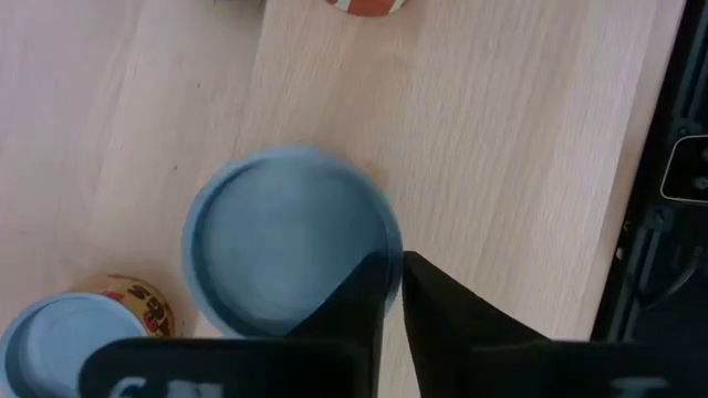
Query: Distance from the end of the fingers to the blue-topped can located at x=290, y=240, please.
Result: About 1.3 in from the blue-topped can located at x=290, y=240.
